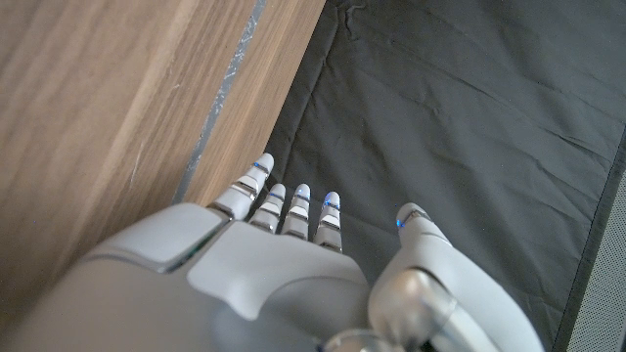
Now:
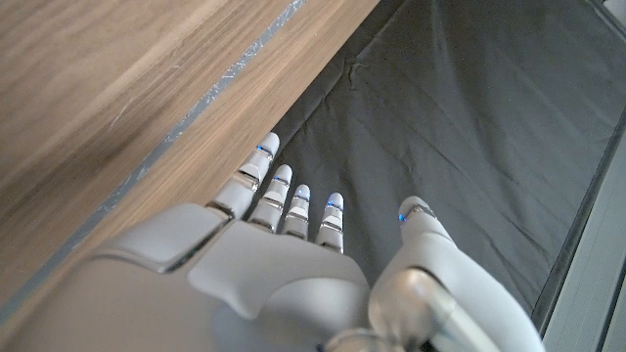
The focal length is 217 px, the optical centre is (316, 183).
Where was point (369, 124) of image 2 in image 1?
[380, 74]
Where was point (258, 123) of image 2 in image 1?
[266, 113]
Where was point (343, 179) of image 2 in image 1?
[366, 143]
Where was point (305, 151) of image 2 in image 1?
[320, 126]
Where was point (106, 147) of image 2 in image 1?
[133, 204]
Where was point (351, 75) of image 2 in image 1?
[348, 23]
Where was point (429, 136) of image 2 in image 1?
[450, 66]
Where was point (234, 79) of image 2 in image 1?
[236, 75]
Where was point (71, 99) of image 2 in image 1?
[81, 173]
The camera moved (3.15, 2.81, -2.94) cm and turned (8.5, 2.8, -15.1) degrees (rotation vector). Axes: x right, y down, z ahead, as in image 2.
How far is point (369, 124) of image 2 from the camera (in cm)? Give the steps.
Same point in image 1: (380, 74)
Lens distortion: small, but non-square pixels can throw off triangulation
Depth by eye ≈ 56.3 cm
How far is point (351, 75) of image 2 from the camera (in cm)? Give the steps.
Same point in image 1: (348, 23)
Lens distortion: small, but non-square pixels can throw off triangulation
Depth by eye ≈ 57.6 cm
